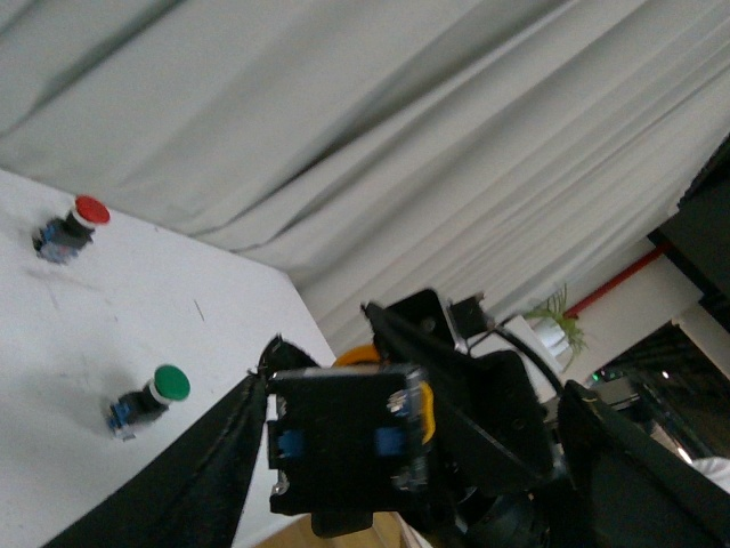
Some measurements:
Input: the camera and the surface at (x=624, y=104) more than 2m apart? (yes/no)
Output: no
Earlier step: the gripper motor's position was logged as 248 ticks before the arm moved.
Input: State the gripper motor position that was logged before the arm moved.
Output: 248 ticks
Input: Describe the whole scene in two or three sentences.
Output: A tilted view shows a white tabletop with two push-button switches lying on it, one with a red cap and one with a green cap. Black gripper parts fill the lower part of the view, and a pale curtain hangs behind the table. A potted plant and a red pipe can be seen in the background on the right.
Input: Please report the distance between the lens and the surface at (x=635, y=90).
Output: 1.024m
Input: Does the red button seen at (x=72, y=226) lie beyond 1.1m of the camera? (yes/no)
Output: no
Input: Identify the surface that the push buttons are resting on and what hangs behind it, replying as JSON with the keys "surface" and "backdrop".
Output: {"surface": "white tabletop", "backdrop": "pale curtain"}
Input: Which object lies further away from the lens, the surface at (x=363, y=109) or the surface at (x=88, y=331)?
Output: the surface at (x=363, y=109)
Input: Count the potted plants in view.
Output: One potted plant
